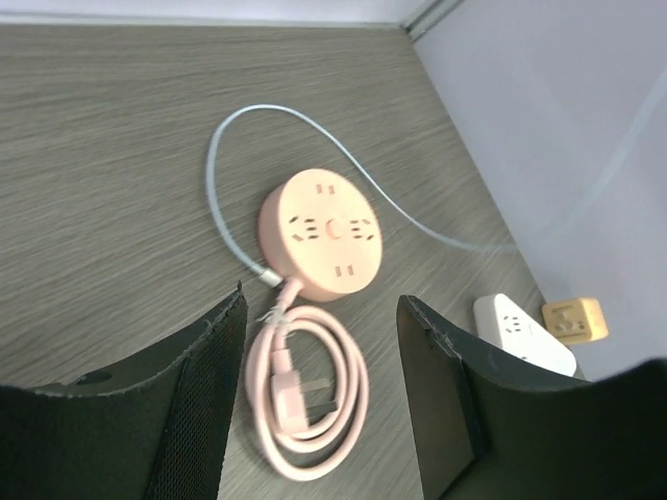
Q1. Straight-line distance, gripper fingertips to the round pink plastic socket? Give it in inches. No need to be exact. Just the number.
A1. 6

